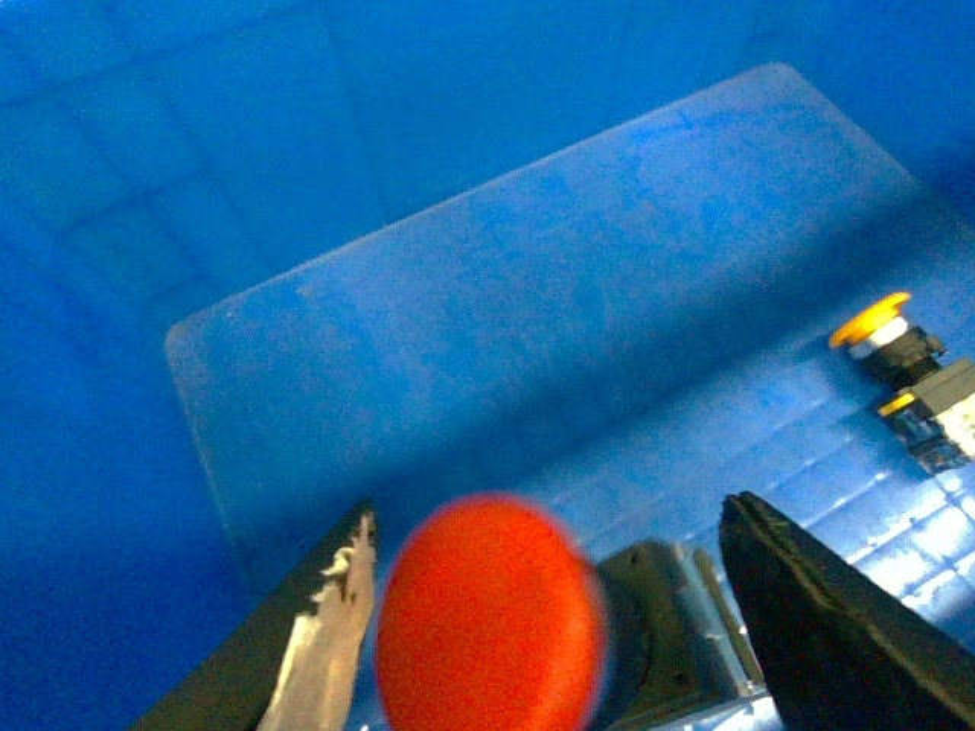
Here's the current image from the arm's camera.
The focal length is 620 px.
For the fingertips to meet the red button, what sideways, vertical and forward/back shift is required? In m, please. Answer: left: 0.010, down: 0.001, back: 0.019
